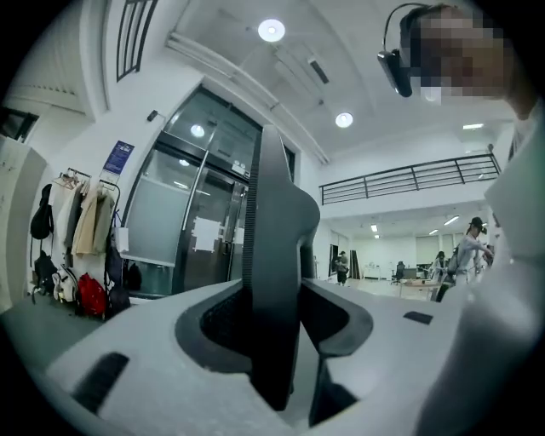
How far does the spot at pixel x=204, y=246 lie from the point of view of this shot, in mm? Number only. 2122
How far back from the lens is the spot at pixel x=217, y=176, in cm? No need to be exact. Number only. 243
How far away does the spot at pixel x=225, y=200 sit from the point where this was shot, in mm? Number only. 2515
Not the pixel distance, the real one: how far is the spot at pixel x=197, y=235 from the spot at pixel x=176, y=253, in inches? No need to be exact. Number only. 18
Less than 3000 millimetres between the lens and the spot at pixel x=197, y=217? Yes.
